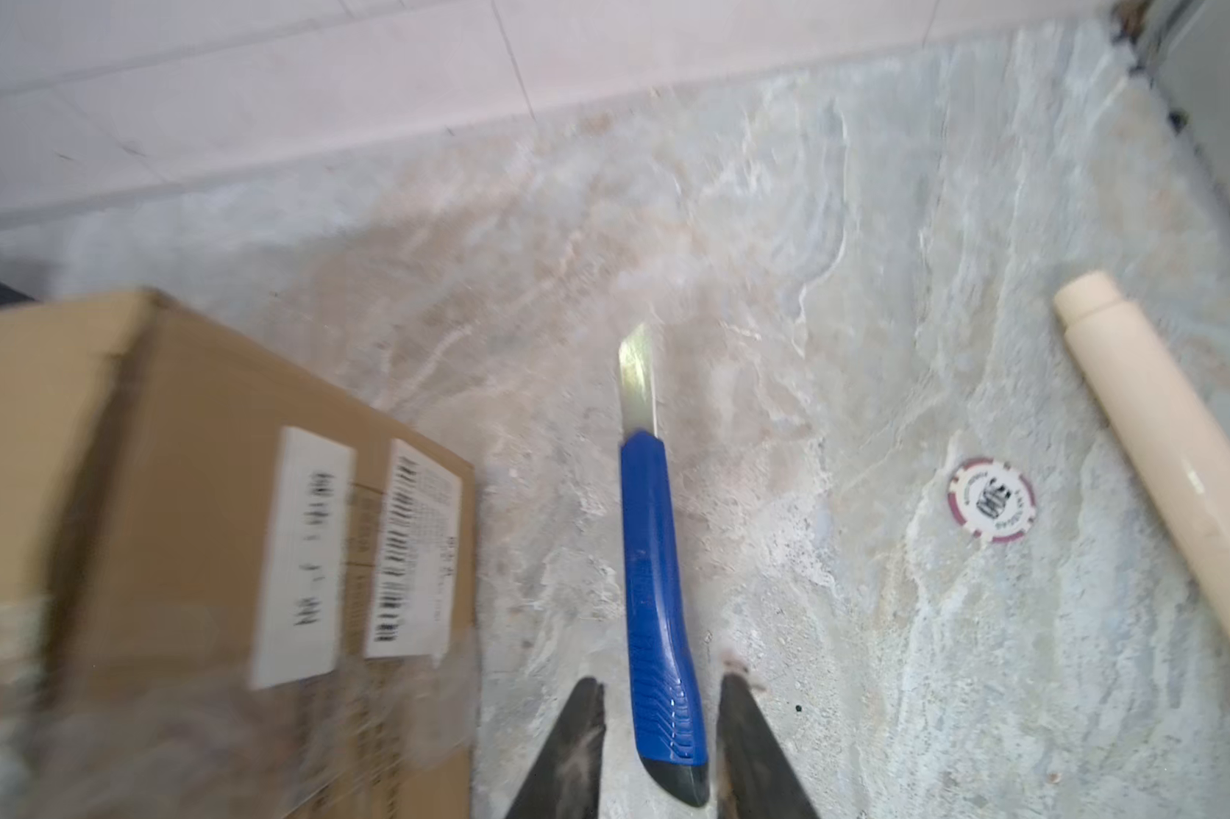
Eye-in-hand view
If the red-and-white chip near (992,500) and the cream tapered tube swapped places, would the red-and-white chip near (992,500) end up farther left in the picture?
no
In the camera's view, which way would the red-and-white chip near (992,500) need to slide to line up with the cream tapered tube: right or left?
right
